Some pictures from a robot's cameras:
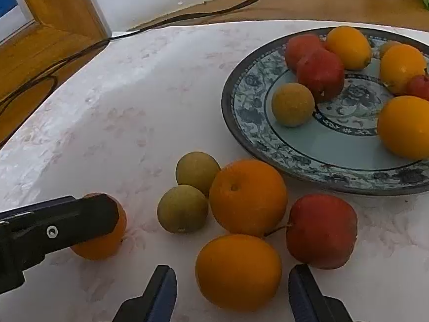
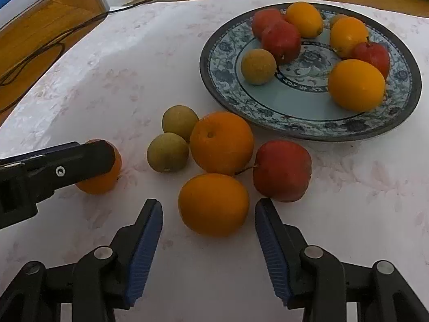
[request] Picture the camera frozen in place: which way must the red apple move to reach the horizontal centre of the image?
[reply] Left.
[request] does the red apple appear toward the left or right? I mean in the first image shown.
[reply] Right.
